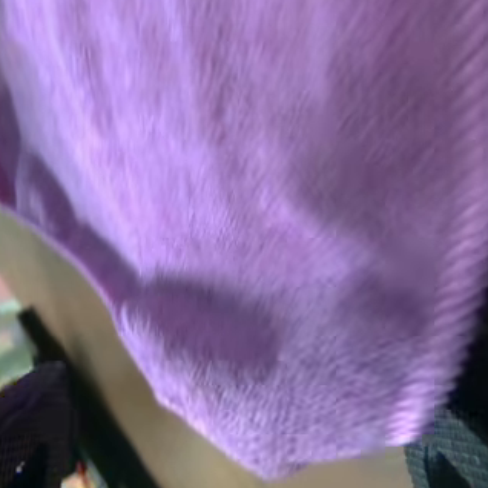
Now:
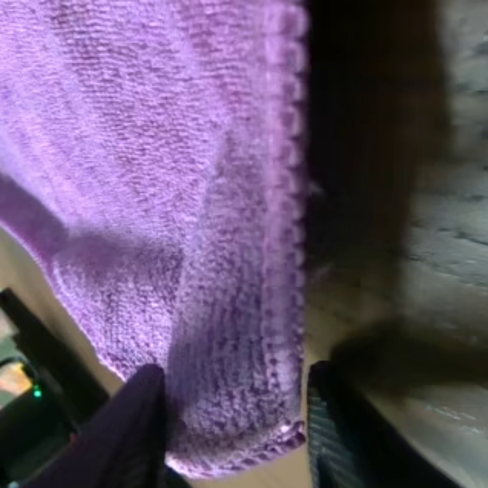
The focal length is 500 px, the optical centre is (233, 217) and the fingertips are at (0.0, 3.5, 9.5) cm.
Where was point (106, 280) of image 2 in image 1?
[192, 346]
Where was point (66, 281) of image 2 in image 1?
[136, 329]
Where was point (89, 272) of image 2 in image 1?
[170, 332]
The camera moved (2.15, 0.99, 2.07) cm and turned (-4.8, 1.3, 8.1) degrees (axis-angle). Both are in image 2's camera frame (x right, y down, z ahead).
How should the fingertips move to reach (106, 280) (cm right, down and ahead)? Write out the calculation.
Same point in image 1: (192, 346)
Lens distortion: small
Without the rotation = (192, 346) rotated by (4.8, -1.3, -8.1) degrees = (197, 308)
Disparity in x = 197 − 106 = 91 px
Pixels from centre = 197 − 233 = -36 px
Depth = (focal length × move right − pixels from centre × move ahead) / disparity = (500 × 2.15 − (-36) × 2.07) / 91 = (1075 − (-74.52)) / 91 = 1149.52 / 91 = 12.6 cm
Right of the camera = (x − centre x) × depth / focal length = (106 − 233) × 12.6 / 500 = -3.2 cm
Down from the camera = (y − centre y) × depth / focal length = (280 − 217) × 12.6 / 500 = 1.6 cm
From the fingertips = (right, down, depth) − fingertips = (-3.2, 1.6, 12.6) − (0.0, 3.5, 9.5) = (-3.2, -1.9, 3.1) cm
Between the fingers? no
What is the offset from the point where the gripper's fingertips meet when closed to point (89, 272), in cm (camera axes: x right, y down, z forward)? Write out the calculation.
Same point in image 1: (170, 332)
Lens distortion: small
Without the rotation = (170, 332) rotated by (4.8, -1.3, -8.1) degrees = (173, 297)
Disparity in x = 173 − 89 = 84 px
Pixels from centre = 173 − 233 = -60 px
Depth = (focal length × move right − pixels from centre × move ahead) / disparity = (500 × 2.15 − (-60) × 2.07) / 84 = (1075 − (-124.2)) / 84 = 1199.2 / 84 = 14.3 cm
Right of the camera = (x − centre x) × depth / focal length = (89 − 233) × 14.3 / 500 = -4.1 cm
Down from the camera = (y − centre y) × depth / focal length = (272 − 217) × 14.3 / 500 = 1.6 cm
From the fingertips = (right, down, depth) − fingertips = (-4.1, 1.6, 14.3) − (0.0, 3.5, 9.5) = (-4.1, -1.9, 4.8) cm
Between the fingers? no
